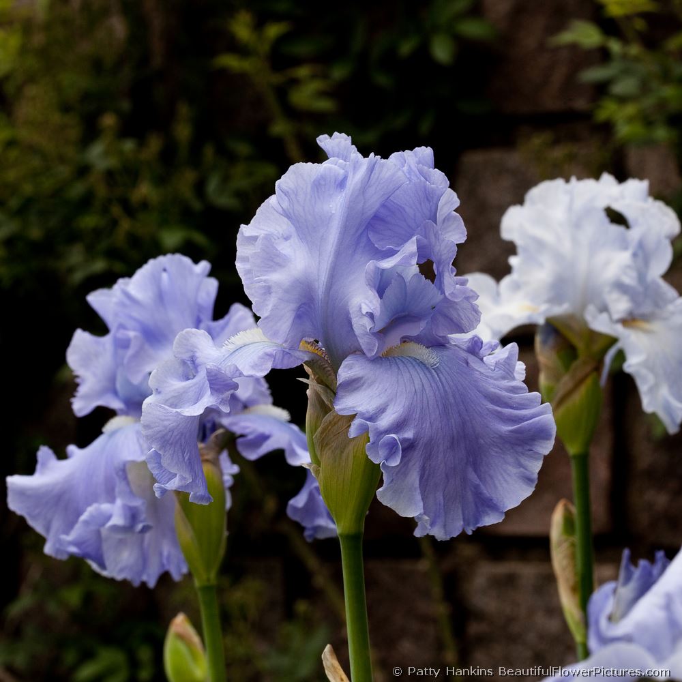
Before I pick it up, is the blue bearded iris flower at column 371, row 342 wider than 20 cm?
nope

